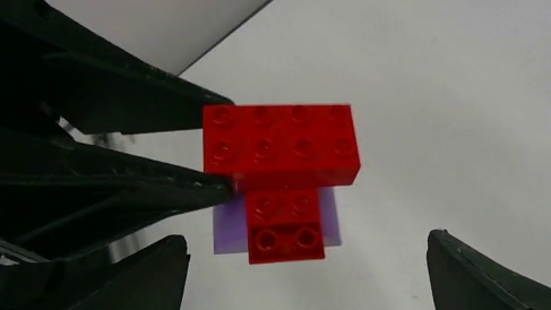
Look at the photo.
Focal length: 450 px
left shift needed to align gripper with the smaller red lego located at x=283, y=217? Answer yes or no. yes
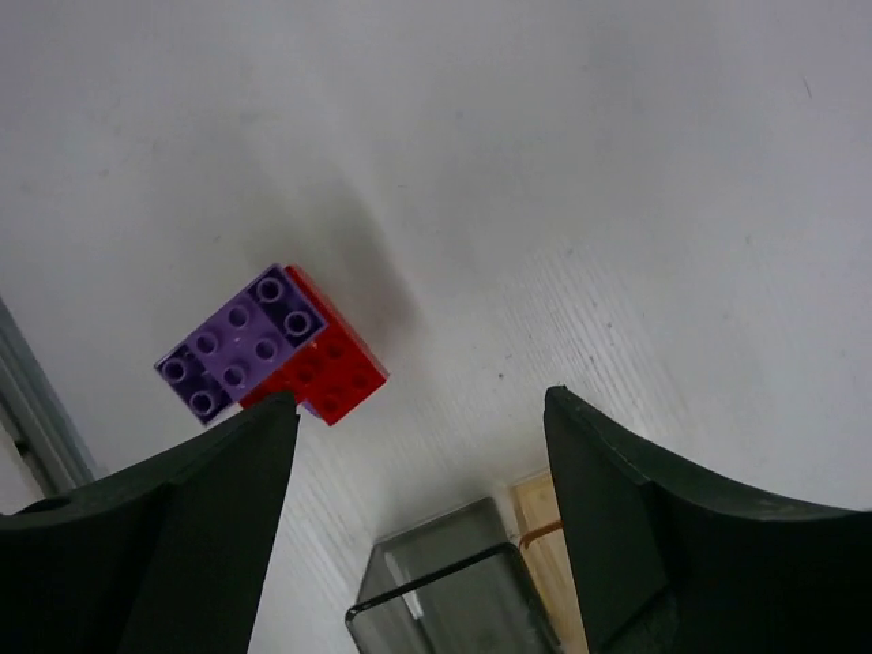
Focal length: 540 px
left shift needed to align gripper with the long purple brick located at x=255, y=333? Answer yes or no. yes
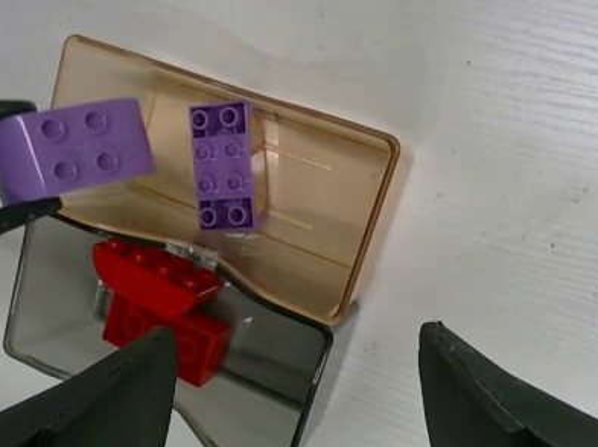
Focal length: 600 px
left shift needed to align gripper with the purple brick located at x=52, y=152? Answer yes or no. yes
